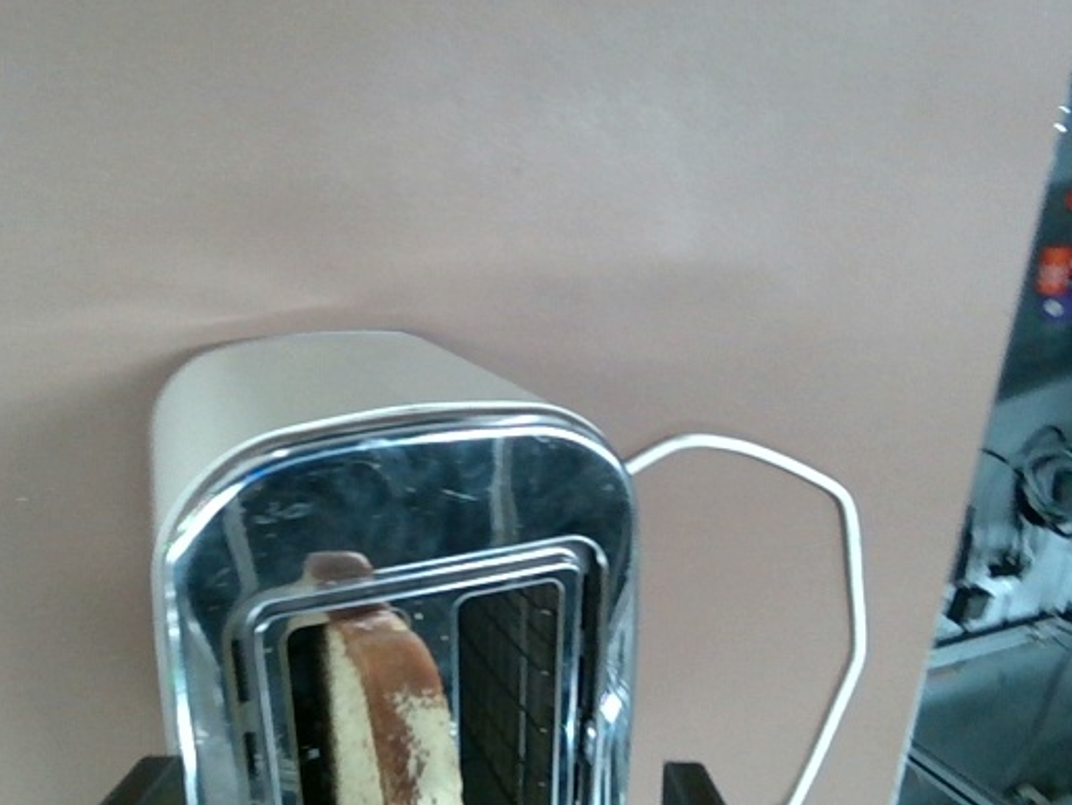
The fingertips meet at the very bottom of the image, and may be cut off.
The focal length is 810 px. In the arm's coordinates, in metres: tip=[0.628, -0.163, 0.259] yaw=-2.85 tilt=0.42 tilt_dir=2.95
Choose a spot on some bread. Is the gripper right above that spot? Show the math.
Bread: pixel (395, 795)
Spot straight below the gripper: (387, 698)
Offset right in the image ≈ -0.003 m
Offset up in the image ≈ -0.017 m
Image right, in the arm's axes = (cos(yaw), sin(yaw)) = (cos(-2.85), sin(-2.85)) = (-0.958, -0.287)
Image up, in the arm's axes = (-sin(yaw), cos(yaw)) = (0.287, -0.958)
Move = offset right × image right + offset up × image up = -0.003 × (-0.958, -0.287) + (-0.017) × (0.287, -0.958) = (-0.002, 0.017) m
Target = tip + move = (0.628, -0.163) + (-0.002, 0.017) = (0.626, -0.146) m
Distance to move = √((-0.002)² + 0.017²) = 0.017 m
Lined up (within 0.02 m)? 0.017 < 0.02, so yes
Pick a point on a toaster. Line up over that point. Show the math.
Toaster: pixel (261, 430)
Spot straight below the gripper: (387, 698)
Offset right in the image ≈ -0.017 m
Offset up in the image ≈ 0.054 m
Image right, in the arm's axes = (cos(yaw), sin(yaw)) = (cos(-2.85), sin(-2.85)) = (-0.958, -0.287)
Image up, in the arm's axes = (-sin(yaw), cos(yaw)) = (0.287, -0.958)
Move = offset right × image right + offset up × image up = -0.017 × (-0.958, -0.287) + 0.054 × (0.287, -0.958) = (0.032, -0.047) m
Target = tip + move = (0.628, -0.163) + (0.032, -0.047) = (0.660, -0.210) m
Distance to move = √(0.032² + (-0.047)²) = 0.057 m
Lined up before the move (within 0.02 m)? 0.057 ≥ 0.02, so no
